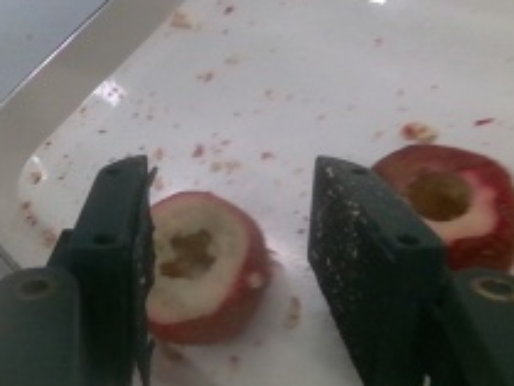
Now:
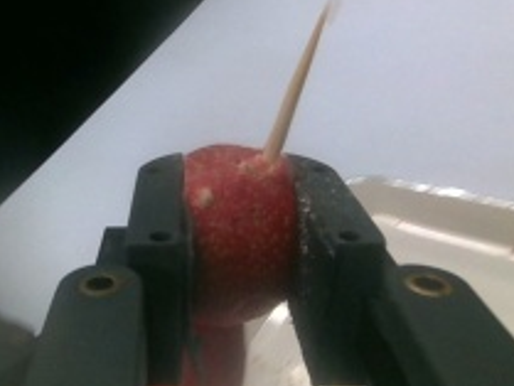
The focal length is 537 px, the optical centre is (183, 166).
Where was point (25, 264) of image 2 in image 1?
out of view
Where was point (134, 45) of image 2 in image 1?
out of view
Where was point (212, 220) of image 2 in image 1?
moved
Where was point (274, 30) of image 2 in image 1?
out of view
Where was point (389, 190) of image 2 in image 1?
out of view
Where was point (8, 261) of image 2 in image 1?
out of view
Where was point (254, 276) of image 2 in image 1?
on the gripper
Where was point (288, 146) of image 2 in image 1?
out of view
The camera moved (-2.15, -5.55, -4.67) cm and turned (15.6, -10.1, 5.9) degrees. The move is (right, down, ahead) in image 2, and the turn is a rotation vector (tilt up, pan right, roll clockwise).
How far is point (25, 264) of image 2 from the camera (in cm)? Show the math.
In image 1: out of view, so can't triangulate
Depth by eye ≈ 39.5 cm
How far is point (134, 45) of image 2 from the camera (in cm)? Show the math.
In image 1: out of view, so can't triangulate
Depth by eye ≈ 113.0 cm
